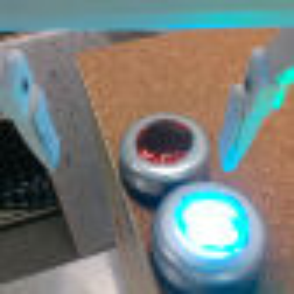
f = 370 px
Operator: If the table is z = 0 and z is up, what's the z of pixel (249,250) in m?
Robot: It's 0.039m up.
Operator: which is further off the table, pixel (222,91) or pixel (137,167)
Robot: It's pixel (137,167).
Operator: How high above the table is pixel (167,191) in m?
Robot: It's 0.023m up.
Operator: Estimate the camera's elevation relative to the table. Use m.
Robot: It's 0.229m up.
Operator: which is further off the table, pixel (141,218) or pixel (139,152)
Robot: It's pixel (139,152).
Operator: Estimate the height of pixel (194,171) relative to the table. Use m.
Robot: It's 0.032m up.
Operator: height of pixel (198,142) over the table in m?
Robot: Its height is 0.039m.
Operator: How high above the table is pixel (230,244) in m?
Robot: It's 0.042m up.
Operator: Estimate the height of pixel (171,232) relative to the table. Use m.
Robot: It's 0.043m up.
